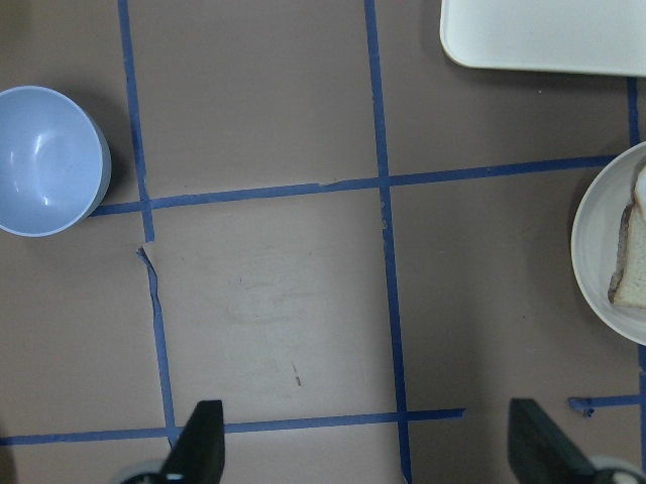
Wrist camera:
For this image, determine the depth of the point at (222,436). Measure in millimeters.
about 147 mm
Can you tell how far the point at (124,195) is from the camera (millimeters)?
about 471 mm
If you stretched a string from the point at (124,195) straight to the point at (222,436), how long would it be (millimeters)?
about 382 mm
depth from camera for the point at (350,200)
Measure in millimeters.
about 462 mm
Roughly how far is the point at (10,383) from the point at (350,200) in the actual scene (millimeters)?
about 406 mm
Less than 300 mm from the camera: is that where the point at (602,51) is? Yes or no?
no
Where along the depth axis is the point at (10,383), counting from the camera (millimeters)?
about 491 mm
